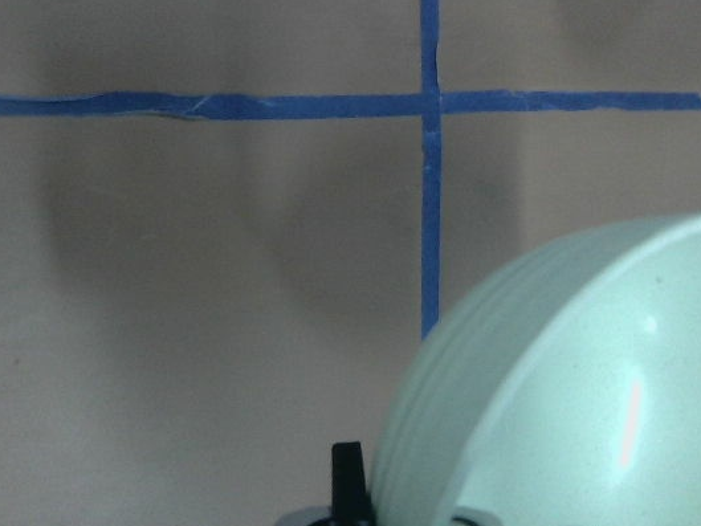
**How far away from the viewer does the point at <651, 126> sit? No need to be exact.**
35 cm

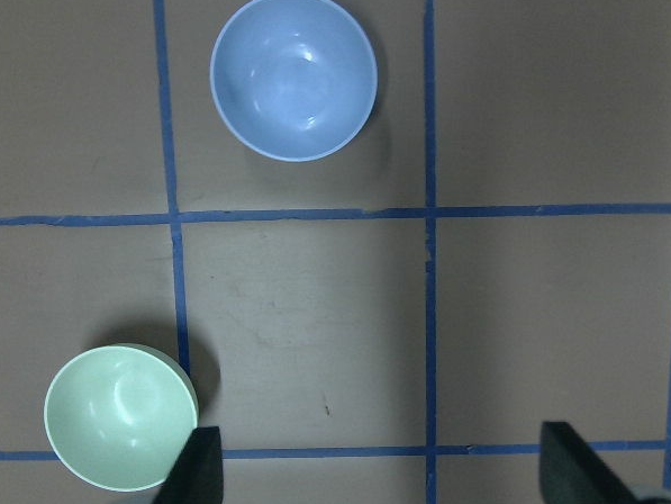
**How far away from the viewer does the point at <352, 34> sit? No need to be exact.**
43 cm

